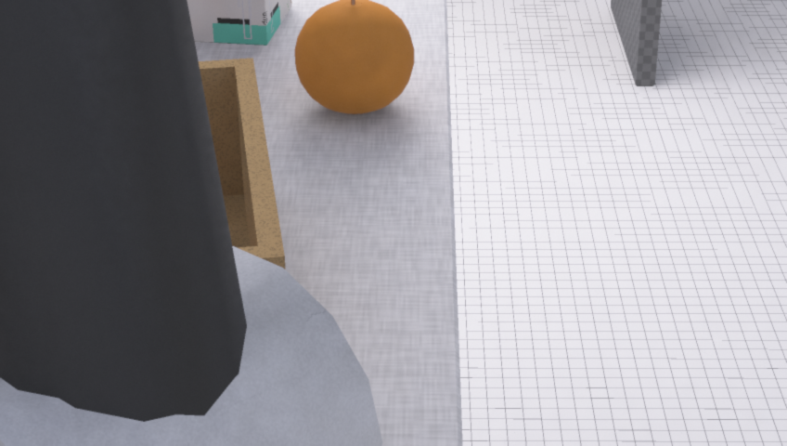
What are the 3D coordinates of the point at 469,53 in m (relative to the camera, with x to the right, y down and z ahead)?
(0.134, -0.299, 2.513)

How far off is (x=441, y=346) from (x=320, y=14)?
0.864ft

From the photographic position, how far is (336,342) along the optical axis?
34.9 centimetres

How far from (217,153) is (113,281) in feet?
1.425

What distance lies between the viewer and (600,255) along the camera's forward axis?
1895mm

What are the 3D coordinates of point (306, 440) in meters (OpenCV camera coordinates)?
(-0.021, 0.052, 0.337)

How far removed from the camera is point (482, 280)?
1.843 m

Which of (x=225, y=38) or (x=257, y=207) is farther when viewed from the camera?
(x=225, y=38)

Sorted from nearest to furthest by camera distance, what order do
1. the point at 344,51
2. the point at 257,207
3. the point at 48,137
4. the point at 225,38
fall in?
the point at 48,137 < the point at 257,207 < the point at 344,51 < the point at 225,38

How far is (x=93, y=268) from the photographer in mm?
297

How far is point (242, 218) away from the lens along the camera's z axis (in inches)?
28.35

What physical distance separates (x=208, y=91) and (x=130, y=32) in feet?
1.409

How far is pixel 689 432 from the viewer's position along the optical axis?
1559mm

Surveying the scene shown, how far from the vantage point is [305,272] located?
2.228 ft

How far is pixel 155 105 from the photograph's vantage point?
0.295 meters

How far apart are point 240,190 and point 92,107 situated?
1.499 feet

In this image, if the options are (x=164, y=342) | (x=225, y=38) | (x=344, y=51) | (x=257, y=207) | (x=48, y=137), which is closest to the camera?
(x=48, y=137)

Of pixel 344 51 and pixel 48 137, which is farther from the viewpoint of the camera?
pixel 344 51

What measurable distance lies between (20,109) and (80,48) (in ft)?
0.056

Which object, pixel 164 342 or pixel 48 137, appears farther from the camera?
pixel 164 342

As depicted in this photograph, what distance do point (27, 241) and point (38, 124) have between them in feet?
0.085

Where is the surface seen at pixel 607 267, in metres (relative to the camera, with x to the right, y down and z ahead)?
(0.281, 0.058, 1.868)

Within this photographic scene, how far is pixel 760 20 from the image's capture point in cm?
263.3
